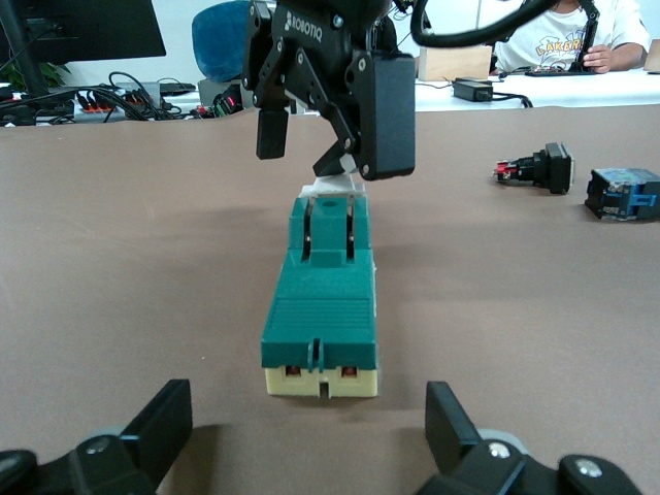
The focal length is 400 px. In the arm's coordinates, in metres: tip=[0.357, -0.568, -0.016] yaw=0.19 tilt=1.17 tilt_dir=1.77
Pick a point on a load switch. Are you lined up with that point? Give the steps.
Load switch: pixel (319, 309)
Spot straight below the gripper: (308, 403)
Offset right in the image ≈ 0.006 m
Offset up in the image ≈ 0.015 m
Image right, in the arm's axes = (cos(yaw), sin(yaw)) = (cos(0.19), sin(0.19)) = (0.982, 0.189)
Image up, in the arm's axes = (-sin(yaw), cos(yaw)) = (-0.189, 0.982)
Move = offset right × image right + offset up × image up = 0.006 × (0.982, 0.189) + 0.015 × (-0.189, 0.982) = (0.003, 0.016) m
Goal = tip + move = (0.357, -0.568) + (0.003, 0.016) = (0.360, -0.552) m
Distance to move = √(0.003² + 0.016²) = 0.016 m
Lined up (within 0.02 m)? 0.016 < 0.02, so yes
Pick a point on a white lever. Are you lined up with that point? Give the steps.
White lever: pixel (332, 187)
Spot straight below the gripper: (308, 403)
Offset right in the image ≈ 0.012 m
Offset up in the image ≈ 0.111 m
Image right, in the arm's axes = (cos(yaw), sin(yaw)) = (cos(0.19), sin(0.19)) = (0.982, 0.189)
Image up, in the arm's axes = (-sin(yaw), cos(yaw)) = (-0.189, 0.982)
Move = offset right × image right + offset up × image up = 0.012 × (0.982, 0.189) + 0.111 × (-0.189, 0.982) = (-0.009, 0.111) m
Goal = tip + move = (0.357, -0.568) + (-0.009, 0.111) = (0.348, -0.457) m
Distance to move = √((-0.009)² + 0.111²) = 0.111 m
Lined up (within 0.02 m)? 0.111 ≥ 0.02, so no
